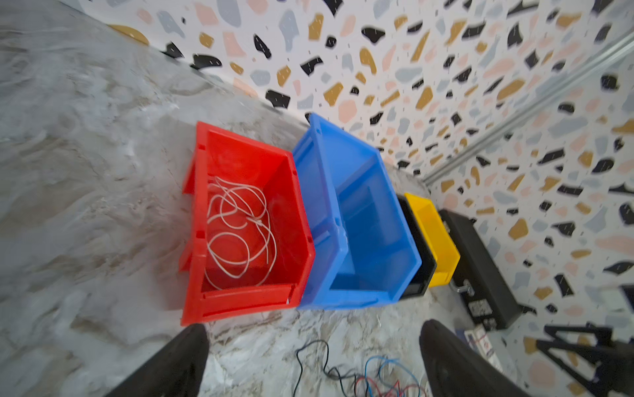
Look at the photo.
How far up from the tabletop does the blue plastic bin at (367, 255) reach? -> about 11.3cm
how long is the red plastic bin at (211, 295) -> about 18.0cm
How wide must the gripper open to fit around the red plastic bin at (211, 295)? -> about 12.0cm
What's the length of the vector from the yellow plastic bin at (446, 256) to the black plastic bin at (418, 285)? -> about 14.5cm
